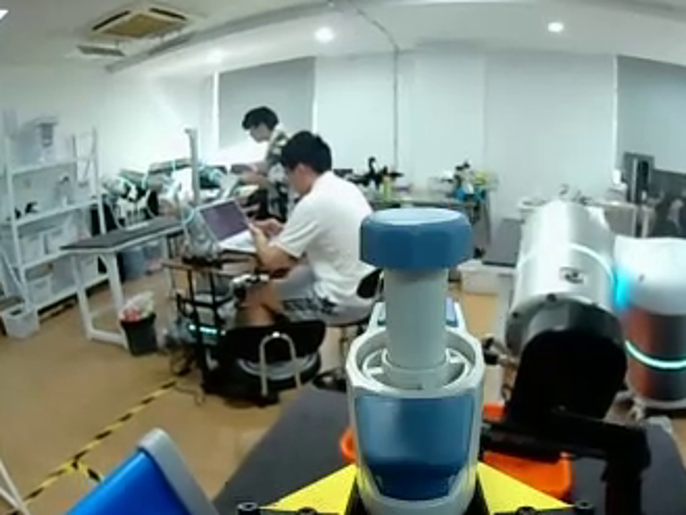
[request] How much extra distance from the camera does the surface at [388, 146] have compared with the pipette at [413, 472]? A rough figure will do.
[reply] 5.3 meters
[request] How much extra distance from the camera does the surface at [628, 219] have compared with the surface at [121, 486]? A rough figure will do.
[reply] 3.8 meters
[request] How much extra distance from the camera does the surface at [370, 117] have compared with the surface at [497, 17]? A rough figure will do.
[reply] 1.8 meters
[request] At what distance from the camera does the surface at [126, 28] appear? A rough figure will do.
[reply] 3.3 meters
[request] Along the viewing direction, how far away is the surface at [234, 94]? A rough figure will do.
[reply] 6.1 meters
